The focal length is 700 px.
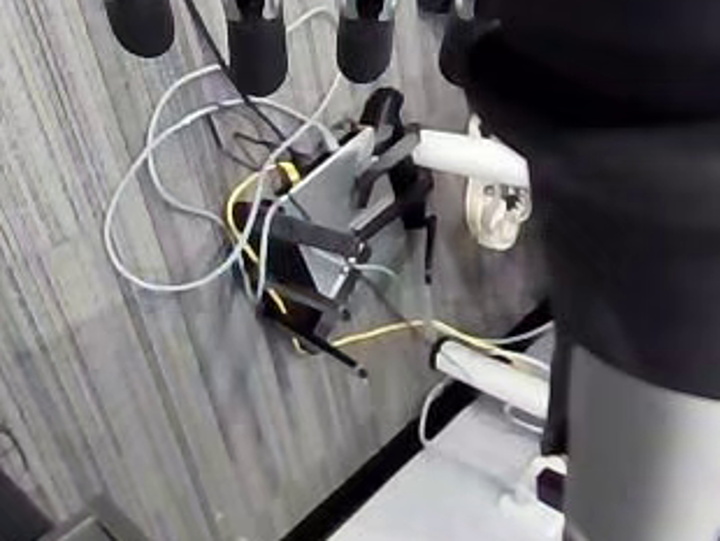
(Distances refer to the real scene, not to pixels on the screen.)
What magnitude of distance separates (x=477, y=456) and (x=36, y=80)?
78.8 cm

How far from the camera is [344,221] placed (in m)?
0.863

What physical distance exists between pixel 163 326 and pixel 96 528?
310mm

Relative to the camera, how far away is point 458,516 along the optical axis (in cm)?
98.7

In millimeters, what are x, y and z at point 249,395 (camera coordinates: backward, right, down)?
(-873, -136, 151)

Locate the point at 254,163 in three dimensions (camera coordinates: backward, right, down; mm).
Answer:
(-787, -122, -122)

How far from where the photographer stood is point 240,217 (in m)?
0.765

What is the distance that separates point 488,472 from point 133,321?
567 millimetres

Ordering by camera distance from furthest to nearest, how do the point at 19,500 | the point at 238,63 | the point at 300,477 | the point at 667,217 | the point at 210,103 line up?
the point at 300,477 → the point at 210,103 → the point at 19,500 → the point at 238,63 → the point at 667,217

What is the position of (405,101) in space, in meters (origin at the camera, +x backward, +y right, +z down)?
(-0.943, 0.062, -0.234)

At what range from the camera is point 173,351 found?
0.780 m

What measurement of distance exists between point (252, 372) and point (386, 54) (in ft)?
2.412

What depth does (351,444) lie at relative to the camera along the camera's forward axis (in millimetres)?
1033

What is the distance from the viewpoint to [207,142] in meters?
0.737

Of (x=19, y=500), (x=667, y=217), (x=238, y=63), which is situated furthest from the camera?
(x=19, y=500)

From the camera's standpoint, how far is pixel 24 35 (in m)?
0.574

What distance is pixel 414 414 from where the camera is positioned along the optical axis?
1121 millimetres

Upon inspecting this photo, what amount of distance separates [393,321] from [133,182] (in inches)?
18.16

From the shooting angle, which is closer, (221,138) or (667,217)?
(667,217)

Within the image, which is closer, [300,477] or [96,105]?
[96,105]

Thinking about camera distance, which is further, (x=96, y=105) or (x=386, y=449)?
(x=386, y=449)

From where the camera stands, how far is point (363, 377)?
3.138 ft

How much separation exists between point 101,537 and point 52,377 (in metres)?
0.267
